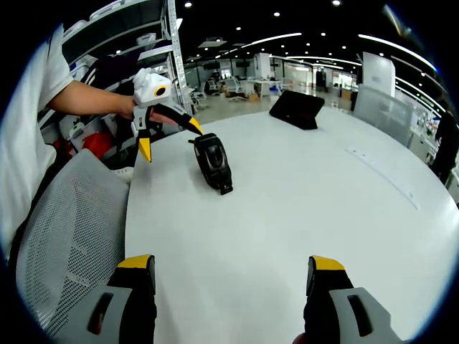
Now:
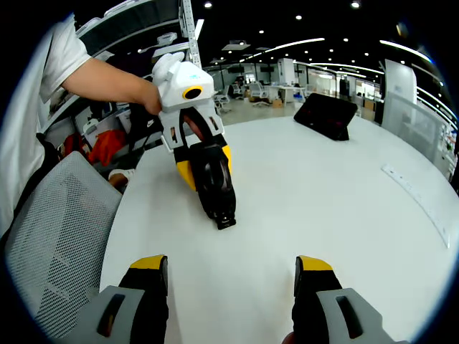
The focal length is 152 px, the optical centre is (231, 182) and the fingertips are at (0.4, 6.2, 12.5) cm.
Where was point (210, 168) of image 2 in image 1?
[214, 150]
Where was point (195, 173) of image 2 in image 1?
[199, 156]
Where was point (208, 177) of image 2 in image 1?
[213, 156]
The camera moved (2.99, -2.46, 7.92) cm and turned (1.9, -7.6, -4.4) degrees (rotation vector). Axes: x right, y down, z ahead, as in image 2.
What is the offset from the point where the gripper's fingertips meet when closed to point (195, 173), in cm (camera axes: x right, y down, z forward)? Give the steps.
Same point in image 1: (199, 156)
Lens distortion: small
With the camera's turn undone = (199, 156) rotated by (-1.9, 7.6, 4.4) degrees = (222, 160)
Shift in x = 222 − 195 = 27 px
Pixels from centre = 222 − 231 = -9 px
Depth = (focal length × move right − pixels from centre × move ahead) / shift = (152 × 2.99 − (-9) × 7.92) / 27 = (454.48 − (-71.28)) / 27 = 525.76 / 27 = 19.5 cm
Right of the camera = (x − centre x) × depth / focal length = (195 − 231) × 19.5 / 152 = -4.6 cm
Down from the camera = (y − centre y) × depth / focal length = (173 − 182) × 19.5 / 152 = -1.2 cm
Offset = (right, down, depth) − fingertips = (-4.6, -1.2, 19.5) − (0.4, 6.2, 12.5) = (-5.0, -7.4, 7.0) cm
Between the fingers? no
